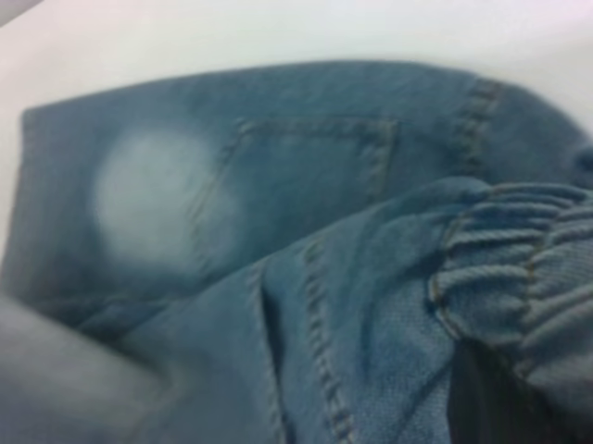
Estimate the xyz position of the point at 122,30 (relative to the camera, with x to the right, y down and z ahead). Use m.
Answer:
(-0.128, -0.149, 0.430)

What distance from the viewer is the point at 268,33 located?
0.335m

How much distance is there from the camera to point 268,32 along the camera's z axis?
335 millimetres

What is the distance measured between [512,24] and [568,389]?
190 millimetres

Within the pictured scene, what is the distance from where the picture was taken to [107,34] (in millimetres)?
443

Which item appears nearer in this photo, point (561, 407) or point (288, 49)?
point (561, 407)

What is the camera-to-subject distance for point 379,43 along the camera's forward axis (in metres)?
0.285

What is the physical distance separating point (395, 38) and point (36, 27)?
1.245 feet

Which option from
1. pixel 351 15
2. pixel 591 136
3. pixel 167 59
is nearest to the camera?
pixel 591 136

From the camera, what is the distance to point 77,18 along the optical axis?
0.475 m

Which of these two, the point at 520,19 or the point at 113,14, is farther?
the point at 113,14

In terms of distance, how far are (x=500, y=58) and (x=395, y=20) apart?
6.0cm

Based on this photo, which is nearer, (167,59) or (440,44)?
(440,44)

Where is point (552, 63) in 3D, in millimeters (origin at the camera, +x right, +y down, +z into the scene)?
(107, -67, 232)

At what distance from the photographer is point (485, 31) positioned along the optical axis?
251 millimetres

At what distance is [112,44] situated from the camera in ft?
1.436

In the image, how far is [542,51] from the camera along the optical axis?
235 millimetres

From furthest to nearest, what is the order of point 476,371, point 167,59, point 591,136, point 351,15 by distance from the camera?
point 167,59 > point 351,15 > point 591,136 > point 476,371

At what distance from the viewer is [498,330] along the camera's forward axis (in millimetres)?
118

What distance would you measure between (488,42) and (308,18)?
108 mm

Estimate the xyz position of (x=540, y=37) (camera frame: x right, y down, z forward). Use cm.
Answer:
(10.4, -7.9, 23.7)

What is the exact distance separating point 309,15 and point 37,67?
1.004ft
